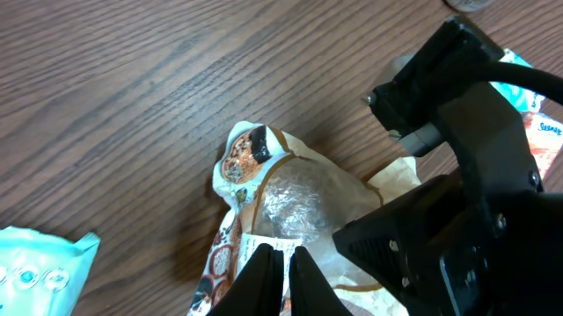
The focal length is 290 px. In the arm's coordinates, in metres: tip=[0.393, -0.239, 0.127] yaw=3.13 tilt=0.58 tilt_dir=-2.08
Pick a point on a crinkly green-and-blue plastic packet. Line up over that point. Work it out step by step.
Crinkly green-and-blue plastic packet: at (46, 262)
Spot straight below the gripper: (238, 217)
Offset right in the image ~ -0.111 m
Offset up in the image ~ -0.026 m
Image right, in the arm's axes = (cos(yaw), sin(yaw)) = (cos(3.13), sin(3.13)) = (-1.000, 0.012)
Image up, in the arm's axes = (-sin(yaw), cos(yaw)) = (-0.012, -1.000)
Move = offset right * image right + offset up * image up = -0.111 * (-1.000, 0.012) + (-0.026) * (-0.012, -1.000) = (0.111, 0.025) m
Goal = tip + move = (0.393, -0.239) + (0.111, 0.025) = (0.504, -0.214) m
Distance to move = sqrt(0.111**2 + 0.025**2) = 0.114 m
Already lined up (within 0.02 m)? 0.114 >= 0.02, so no
